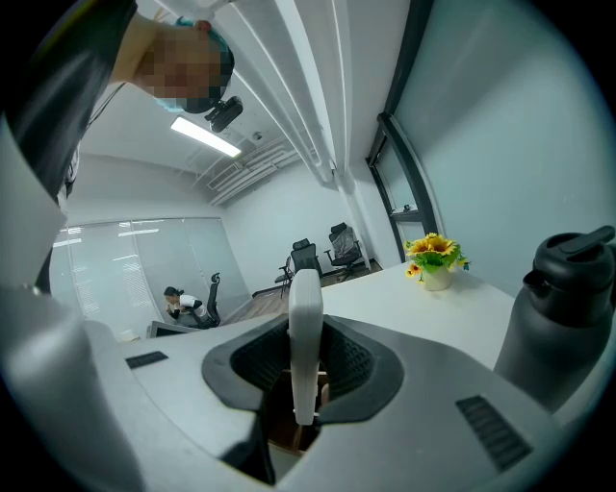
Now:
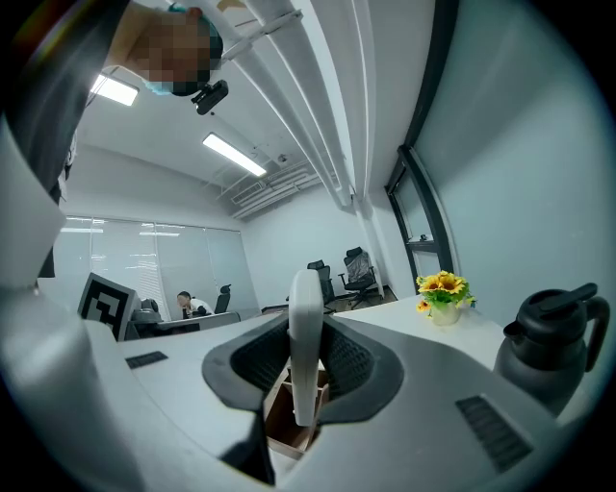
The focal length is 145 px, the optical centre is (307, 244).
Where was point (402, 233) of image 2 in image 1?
[385, 204]
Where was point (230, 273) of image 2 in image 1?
[215, 262]
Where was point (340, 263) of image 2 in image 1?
[325, 240]
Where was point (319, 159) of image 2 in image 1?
[296, 135]
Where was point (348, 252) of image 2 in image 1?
[333, 228]
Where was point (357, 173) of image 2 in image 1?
[337, 147]
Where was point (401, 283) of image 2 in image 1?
[387, 256]
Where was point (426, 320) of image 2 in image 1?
[418, 286]
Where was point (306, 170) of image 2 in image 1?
[283, 147]
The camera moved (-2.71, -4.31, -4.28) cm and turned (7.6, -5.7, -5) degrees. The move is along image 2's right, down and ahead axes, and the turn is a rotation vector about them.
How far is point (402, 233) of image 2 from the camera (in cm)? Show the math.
Match in image 1: (385, 204)
Lens distortion: too large to triangulate
Estimated depth ≈ 179.5 cm
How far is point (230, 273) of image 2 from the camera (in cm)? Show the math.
Match in image 1: (215, 262)
Lens distortion: too large to triangulate
Estimated depth ≈ 322.5 cm
